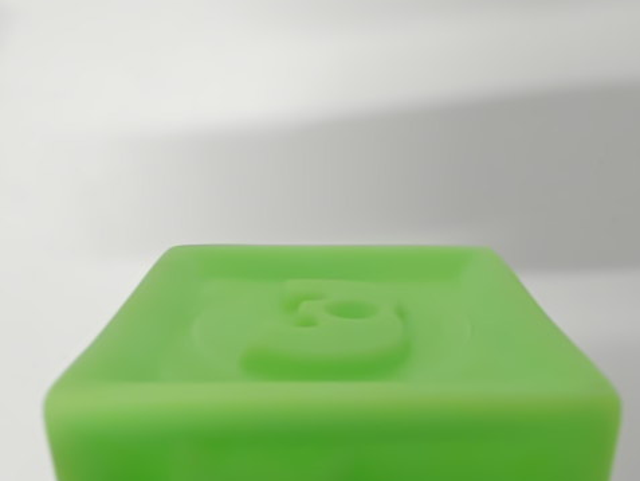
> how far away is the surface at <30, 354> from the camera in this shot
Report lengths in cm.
Approximately 24.8 cm.
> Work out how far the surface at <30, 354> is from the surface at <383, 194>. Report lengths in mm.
Approximately 139 mm.
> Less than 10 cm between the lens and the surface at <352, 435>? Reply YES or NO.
YES.
